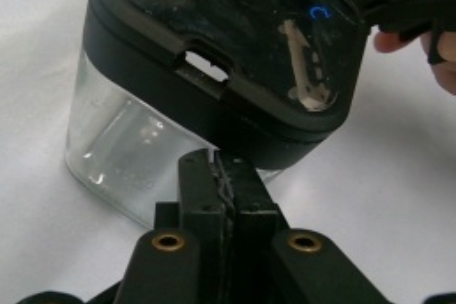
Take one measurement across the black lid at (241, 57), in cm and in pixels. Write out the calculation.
Physical size: about 7.3 cm
Endpoints: (85, 23), (354, 83)
Size in pixels = sqrt((354 - 85)^2 + (83 - 23)^2) = 276 px
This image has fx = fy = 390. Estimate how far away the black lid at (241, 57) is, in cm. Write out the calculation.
Depth = focal length * physical size / size in pixels = 390 * 7.3 / 276 = 10.3 cm
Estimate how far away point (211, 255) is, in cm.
8.0
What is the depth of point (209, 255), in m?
0.080
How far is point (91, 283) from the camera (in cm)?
14.2
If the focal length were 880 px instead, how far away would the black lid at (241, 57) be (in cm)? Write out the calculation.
Depth = focal length * physical size / size in pixels = 880 * 7.3 / 276 = 23.3 cm
